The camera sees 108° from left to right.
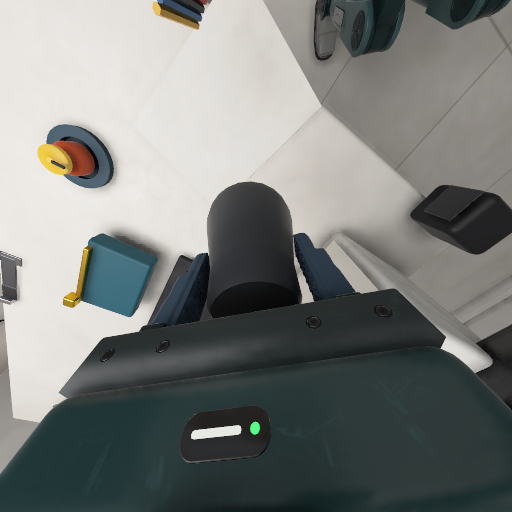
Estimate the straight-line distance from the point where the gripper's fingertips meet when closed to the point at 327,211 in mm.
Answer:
354

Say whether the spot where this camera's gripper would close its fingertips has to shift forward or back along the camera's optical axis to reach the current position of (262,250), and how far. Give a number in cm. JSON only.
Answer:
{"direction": "back", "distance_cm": 4.9}

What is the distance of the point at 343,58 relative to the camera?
867mm

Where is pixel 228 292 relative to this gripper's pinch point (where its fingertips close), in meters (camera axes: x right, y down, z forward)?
(-0.011, 0.020, -0.060)

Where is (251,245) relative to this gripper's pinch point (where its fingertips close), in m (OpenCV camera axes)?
(0.001, -0.004, -0.047)

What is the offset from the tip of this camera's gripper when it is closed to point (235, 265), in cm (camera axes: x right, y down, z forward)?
(-0.7, 0.7, -5.7)

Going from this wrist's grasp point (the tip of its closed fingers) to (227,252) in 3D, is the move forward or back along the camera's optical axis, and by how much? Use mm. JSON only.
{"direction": "back", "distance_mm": 45}

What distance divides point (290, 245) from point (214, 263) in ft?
0.179

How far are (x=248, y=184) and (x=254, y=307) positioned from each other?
0.108 metres

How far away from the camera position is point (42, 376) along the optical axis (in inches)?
31.13

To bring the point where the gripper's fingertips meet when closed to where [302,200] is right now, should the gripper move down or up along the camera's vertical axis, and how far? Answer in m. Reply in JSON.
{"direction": "up", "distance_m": 0.128}

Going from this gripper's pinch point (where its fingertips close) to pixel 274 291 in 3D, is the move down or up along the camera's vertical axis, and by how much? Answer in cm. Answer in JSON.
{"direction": "down", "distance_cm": 2.0}

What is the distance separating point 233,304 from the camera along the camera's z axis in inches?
3.87

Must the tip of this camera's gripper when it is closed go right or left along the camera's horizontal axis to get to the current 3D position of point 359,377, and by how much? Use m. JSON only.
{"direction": "right", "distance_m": 0.027}

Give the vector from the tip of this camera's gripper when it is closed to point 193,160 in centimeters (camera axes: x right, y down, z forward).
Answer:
(-12.7, -19.7, 22.9)

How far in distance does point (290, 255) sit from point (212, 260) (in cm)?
5.1

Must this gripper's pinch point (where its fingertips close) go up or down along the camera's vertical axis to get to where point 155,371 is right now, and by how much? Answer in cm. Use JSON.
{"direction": "down", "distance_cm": 3.6}

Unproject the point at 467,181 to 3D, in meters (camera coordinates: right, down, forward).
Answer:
(1.328, -0.468, 1.149)

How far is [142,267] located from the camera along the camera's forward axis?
43.6 centimetres

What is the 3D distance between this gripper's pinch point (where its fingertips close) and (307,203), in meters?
0.329
